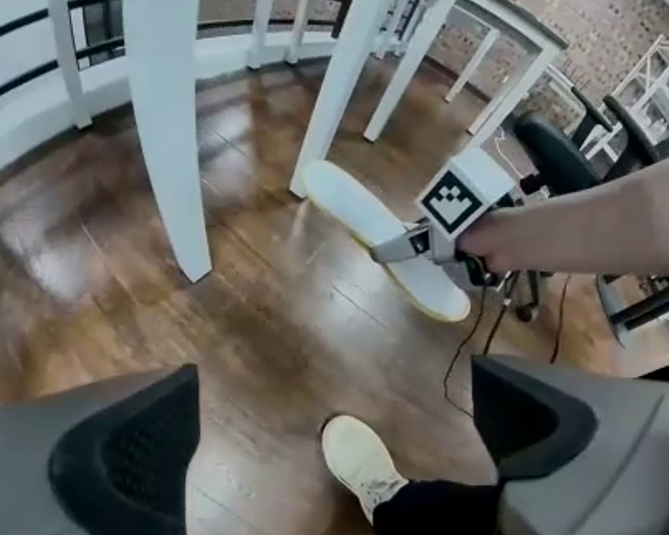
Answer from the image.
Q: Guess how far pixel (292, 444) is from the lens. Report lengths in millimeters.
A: 451
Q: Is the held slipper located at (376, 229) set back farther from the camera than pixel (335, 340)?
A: no
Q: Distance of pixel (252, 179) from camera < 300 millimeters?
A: no
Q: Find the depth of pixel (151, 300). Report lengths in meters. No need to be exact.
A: 0.48
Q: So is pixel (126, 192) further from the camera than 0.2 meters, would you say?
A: yes
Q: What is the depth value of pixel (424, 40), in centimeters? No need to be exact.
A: 66
